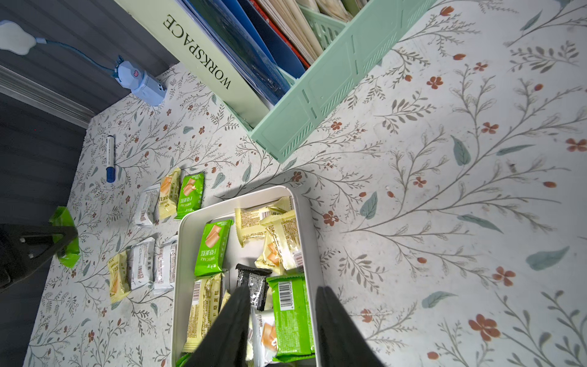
Were the photo reflected across its horizontal midline, where would the bright green cookie packet @ x=192, y=185 end up, right or left?
=> Left
On which side should I place a label so it stays clear of the shallow white rectangular storage box @ x=194, y=220, left or right?
=> Right
Should the camera swing left or right to carry the bright green cookie packet @ x=192, y=185 away from the centre of the view?
=> Right
Which half of the picture would contain the part of the shallow white rectangular storage box @ x=194, y=220, right or left, after a flip that keeps the left and right edges where they are?
=> Left
